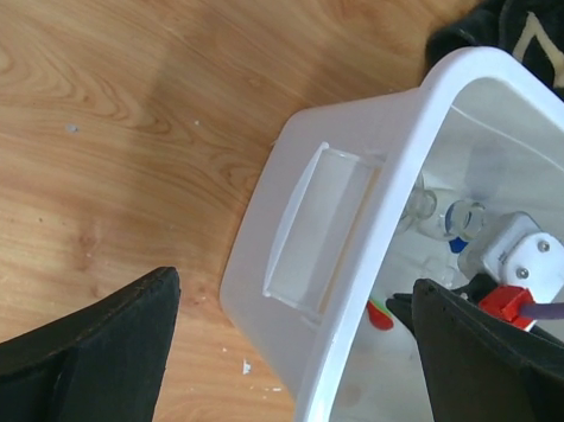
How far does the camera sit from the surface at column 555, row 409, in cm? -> 6.5 cm.
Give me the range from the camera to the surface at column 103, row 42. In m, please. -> 0.304 m.
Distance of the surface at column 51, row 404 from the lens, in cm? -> 7.4 cm.
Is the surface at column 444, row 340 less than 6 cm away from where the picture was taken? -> No.
